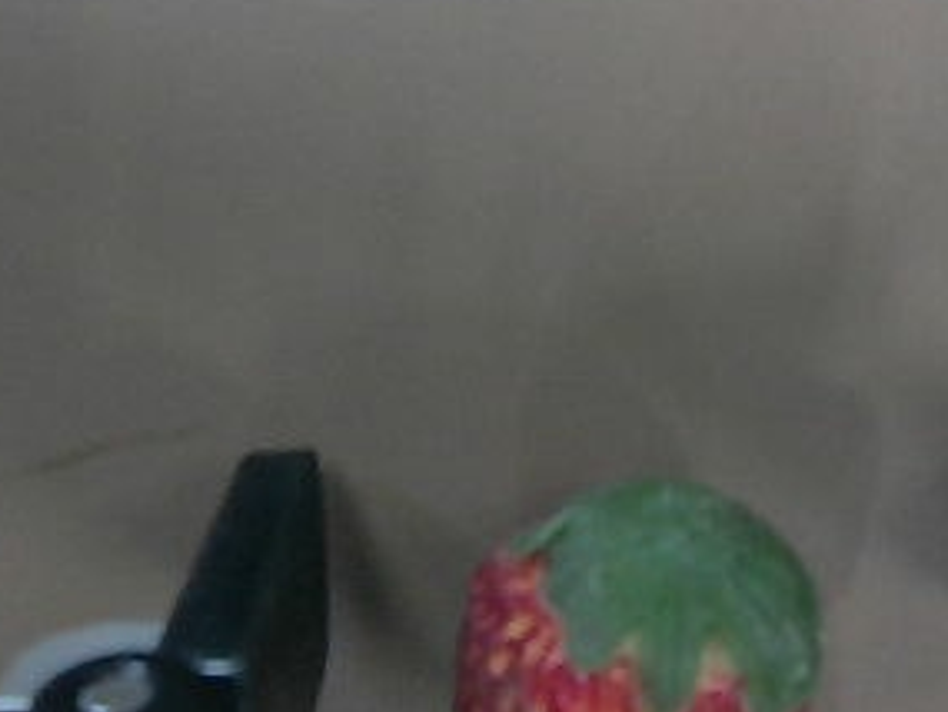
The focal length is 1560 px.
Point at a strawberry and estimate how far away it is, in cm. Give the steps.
Location: (636, 670)
Opposite edges: (457, 675), (813, 675)
Apparent size = 813 − 457 = 356 px
True size ≈ 3.0 cm
Distance from the camera = focal length × true size ÷ apparent size = 1560 × 3.0 ÷ 356 = 13.1 cm
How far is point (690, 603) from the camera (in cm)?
12.6
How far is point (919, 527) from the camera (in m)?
0.149
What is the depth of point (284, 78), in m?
0.135
